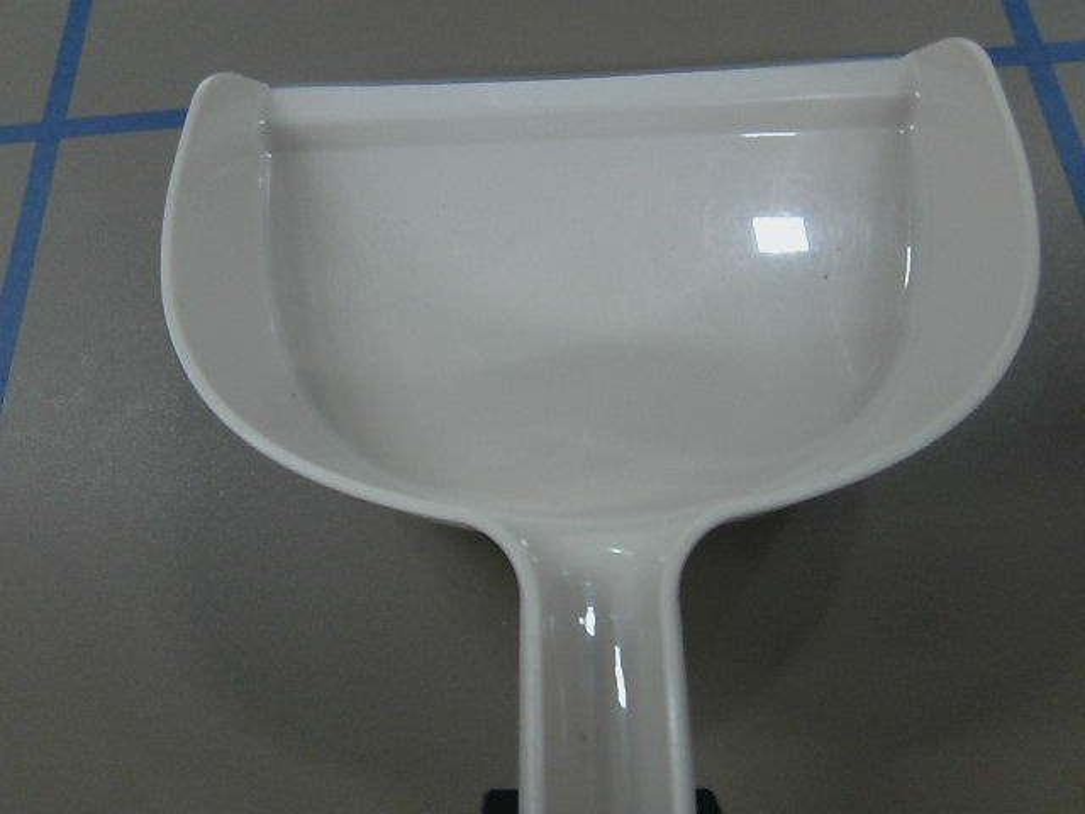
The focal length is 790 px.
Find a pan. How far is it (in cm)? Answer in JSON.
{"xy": [594, 289], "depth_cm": 25.0}
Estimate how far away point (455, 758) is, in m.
0.22
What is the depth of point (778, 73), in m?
0.26
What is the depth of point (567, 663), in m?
0.15
